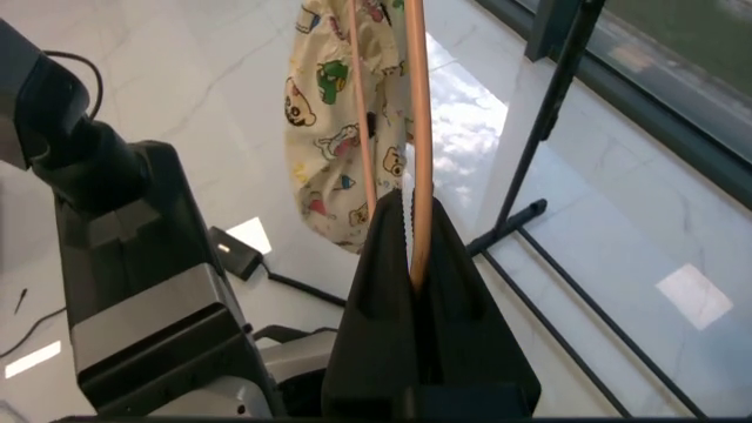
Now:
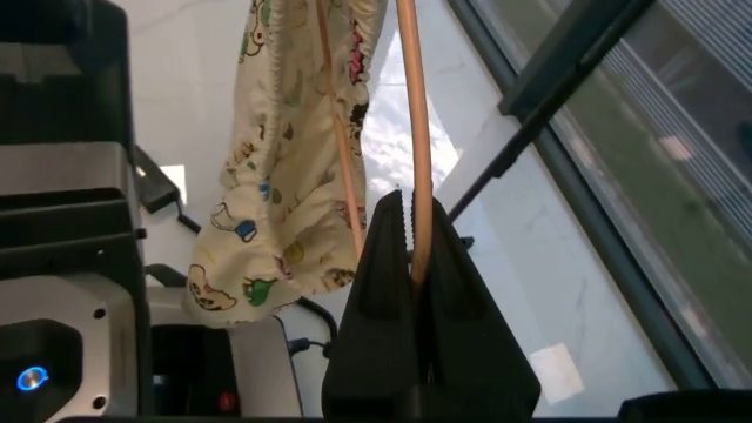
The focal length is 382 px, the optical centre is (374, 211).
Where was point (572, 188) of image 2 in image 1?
[637, 107]
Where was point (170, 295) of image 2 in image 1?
[289, 351]
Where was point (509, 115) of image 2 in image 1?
[540, 59]
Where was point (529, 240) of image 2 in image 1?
[607, 178]
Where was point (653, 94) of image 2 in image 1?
out of view
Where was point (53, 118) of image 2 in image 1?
[154, 260]
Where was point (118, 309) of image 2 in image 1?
[253, 401]
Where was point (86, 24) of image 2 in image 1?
[149, 172]
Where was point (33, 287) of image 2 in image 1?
[189, 402]
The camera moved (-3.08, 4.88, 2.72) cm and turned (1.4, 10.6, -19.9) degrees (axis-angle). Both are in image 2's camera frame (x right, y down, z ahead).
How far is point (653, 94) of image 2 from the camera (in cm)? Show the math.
In image 1: out of view, so can't triangulate
Depth by eye ≈ 121.8 cm
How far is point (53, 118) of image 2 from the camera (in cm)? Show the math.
In image 1: (154, 260)
Lens distortion: small
Without the rotation = (154, 260) rotated by (-1.4, -10.6, 19.9) degrees = (42, 175)
Disparity in y = 175 - 118 = 57 px
Pixels from centre = 175 - 211 = -36 px
Depth = (focal length · move down - pixels from centre · move ahead) / disparity = (382 · 4.88 - (-36) · 2.72) / 57 = (1864.16 - (-97.92)) / 57 = 1962.08 / 57 = 34.4 cm
